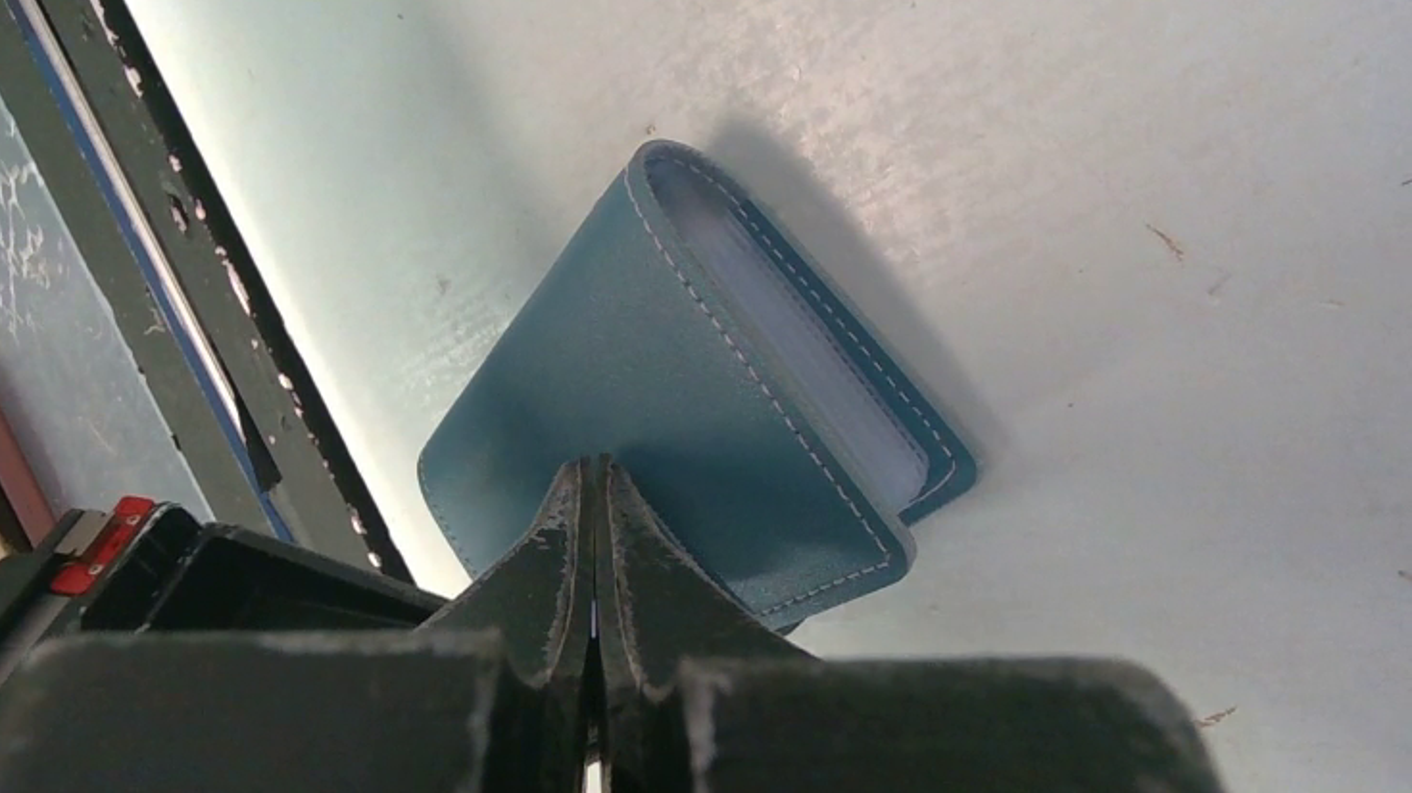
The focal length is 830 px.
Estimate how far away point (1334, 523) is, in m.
0.101
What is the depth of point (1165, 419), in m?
0.109
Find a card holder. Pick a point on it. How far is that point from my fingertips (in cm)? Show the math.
Where the fingertips would meet: at (595, 480), depth: about 14.9 cm
Card holder: at (686, 369), depth: about 13.1 cm
Ahead = object depth - fingertip depth = 13.1 - 14.9 = -1.8 cm
Right of the fingertips: about 1.5 cm
Down from the fingertips: about -2.0 cm
Distance = sqrt(ahead^2 + right^2 + down^2) = sqrt((-1.8)^2 + 1.5^2 + (-2.0)^2) = 3.1 cm
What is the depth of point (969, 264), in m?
0.119
